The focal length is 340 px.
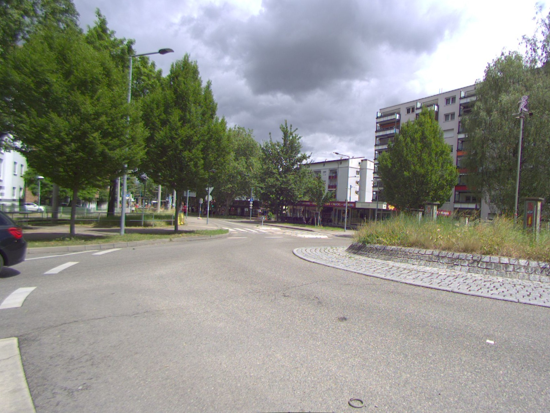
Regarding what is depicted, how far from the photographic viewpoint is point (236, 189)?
79910 mm

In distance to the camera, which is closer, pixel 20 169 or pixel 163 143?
pixel 163 143

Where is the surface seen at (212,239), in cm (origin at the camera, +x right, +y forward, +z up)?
(-305, 1686, -155)

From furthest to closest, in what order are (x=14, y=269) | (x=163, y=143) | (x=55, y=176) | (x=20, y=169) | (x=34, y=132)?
(x=20, y=169)
(x=163, y=143)
(x=55, y=176)
(x=34, y=132)
(x=14, y=269)

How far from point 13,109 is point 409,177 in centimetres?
2379

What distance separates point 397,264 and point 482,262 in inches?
73.3

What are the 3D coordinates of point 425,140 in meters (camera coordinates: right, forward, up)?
(11.91, 26.04, 5.04)

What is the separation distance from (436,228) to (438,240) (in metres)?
0.51

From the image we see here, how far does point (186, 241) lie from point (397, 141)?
765 inches

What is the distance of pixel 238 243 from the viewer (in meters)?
14.8

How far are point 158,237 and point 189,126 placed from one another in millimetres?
5528

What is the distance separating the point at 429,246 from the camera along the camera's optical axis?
851cm

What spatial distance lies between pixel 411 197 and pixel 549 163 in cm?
1074

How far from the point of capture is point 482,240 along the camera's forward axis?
8.10 metres

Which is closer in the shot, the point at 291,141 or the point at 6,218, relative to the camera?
the point at 6,218

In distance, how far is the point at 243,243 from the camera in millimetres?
14906

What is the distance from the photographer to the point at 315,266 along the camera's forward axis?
798 cm

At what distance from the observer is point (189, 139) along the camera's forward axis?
17223mm

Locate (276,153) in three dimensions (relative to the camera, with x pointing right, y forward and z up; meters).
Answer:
(0.31, 50.55, 7.59)

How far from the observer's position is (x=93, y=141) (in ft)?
37.3

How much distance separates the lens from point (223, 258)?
31.3ft

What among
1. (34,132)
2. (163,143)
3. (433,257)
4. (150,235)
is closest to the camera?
(433,257)

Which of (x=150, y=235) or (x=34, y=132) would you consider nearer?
(x=34, y=132)
